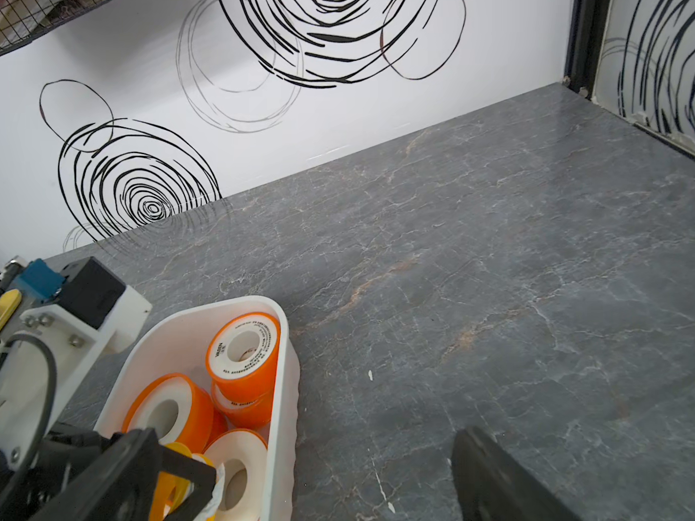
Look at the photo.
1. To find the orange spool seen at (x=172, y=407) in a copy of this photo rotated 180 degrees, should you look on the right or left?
right
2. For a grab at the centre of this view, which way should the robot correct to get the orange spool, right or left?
left
